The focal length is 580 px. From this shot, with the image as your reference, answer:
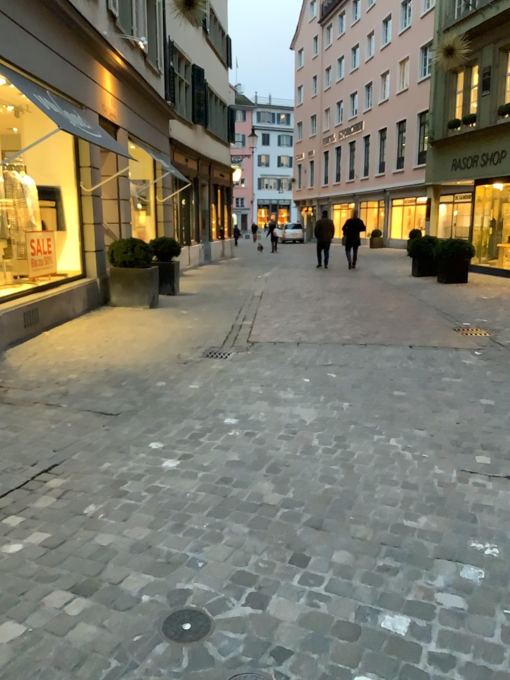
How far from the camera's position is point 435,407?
417 centimetres

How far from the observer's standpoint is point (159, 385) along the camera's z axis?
4.62 m

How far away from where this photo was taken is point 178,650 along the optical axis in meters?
1.80

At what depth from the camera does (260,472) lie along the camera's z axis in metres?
3.07

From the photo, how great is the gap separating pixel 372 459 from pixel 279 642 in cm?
156

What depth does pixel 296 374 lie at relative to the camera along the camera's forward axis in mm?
4939

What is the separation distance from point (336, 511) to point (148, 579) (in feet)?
3.07

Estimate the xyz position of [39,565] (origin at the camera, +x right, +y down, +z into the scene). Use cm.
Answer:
(-83, 87, 225)

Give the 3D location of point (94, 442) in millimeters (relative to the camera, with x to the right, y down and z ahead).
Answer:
(-969, 619, 3501)

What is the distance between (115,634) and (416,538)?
127 cm

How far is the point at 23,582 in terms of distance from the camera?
84.4 inches

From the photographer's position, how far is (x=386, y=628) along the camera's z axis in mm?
1921

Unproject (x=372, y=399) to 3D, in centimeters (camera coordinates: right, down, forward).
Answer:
(87, 44, 433)

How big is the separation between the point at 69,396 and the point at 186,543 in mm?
2285

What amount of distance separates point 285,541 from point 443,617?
69 cm

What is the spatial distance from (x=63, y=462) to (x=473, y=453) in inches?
91.5

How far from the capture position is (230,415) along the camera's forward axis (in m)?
3.95

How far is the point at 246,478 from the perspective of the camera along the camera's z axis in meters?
3.00
